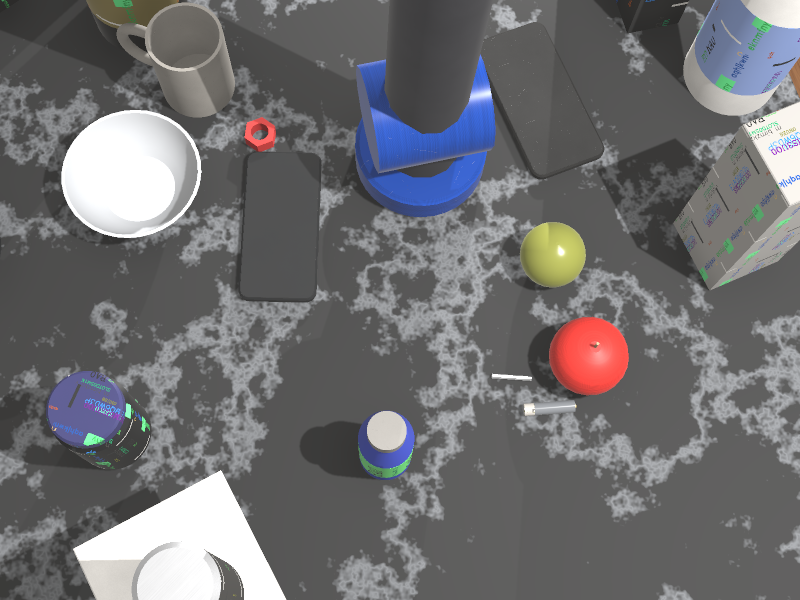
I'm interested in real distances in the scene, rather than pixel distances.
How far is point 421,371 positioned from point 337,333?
80 millimetres

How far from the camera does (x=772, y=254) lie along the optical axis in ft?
3.156

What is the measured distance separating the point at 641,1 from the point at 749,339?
320 mm

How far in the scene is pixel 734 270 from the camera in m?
0.956

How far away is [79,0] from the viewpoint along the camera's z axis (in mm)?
1070

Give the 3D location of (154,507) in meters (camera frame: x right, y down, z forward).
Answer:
(-0.177, 0.150, 0.809)

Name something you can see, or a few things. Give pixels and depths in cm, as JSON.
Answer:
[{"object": "box", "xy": [747, 201], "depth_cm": 86.3}, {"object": "mug", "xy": [185, 47], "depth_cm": 103.6}]

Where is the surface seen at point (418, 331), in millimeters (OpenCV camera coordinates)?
(16, 28, 980)

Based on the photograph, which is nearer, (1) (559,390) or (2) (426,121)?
(2) (426,121)

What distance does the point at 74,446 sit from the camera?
845 millimetres

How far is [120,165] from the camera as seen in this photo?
1.016 metres

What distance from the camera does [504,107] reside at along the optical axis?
1037 millimetres

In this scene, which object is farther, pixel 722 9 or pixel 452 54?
pixel 722 9

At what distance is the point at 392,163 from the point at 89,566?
387mm

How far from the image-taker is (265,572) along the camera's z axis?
2.616 feet

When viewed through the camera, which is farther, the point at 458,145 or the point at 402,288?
the point at 402,288

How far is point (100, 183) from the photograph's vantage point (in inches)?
39.67

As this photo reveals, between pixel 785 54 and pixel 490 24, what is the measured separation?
276 millimetres
